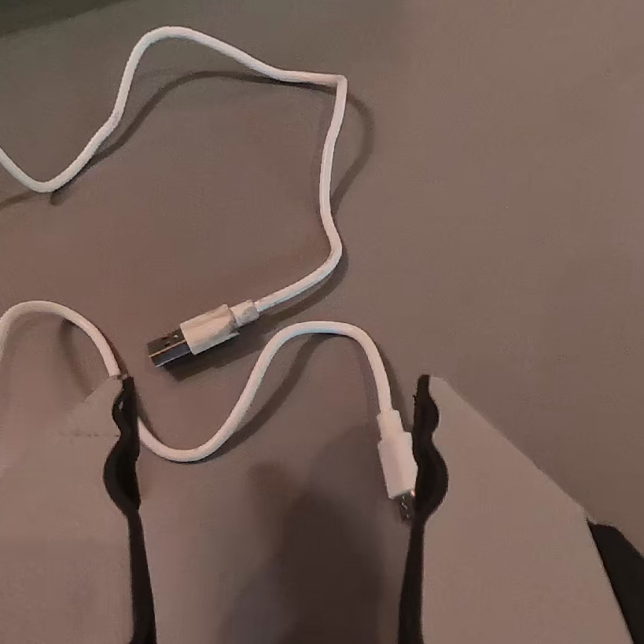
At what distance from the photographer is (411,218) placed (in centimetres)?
22.5

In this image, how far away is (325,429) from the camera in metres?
0.183

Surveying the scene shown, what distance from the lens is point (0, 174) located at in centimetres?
24.9

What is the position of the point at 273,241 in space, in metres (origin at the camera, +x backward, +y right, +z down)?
(-0.223, -0.018, -0.024)

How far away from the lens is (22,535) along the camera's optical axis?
8.1 cm

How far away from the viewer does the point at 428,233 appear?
221 millimetres

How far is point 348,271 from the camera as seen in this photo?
214 millimetres

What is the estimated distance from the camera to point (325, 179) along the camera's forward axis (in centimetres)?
22.7

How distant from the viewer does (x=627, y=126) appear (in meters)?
0.241

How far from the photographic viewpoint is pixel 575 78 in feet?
0.840
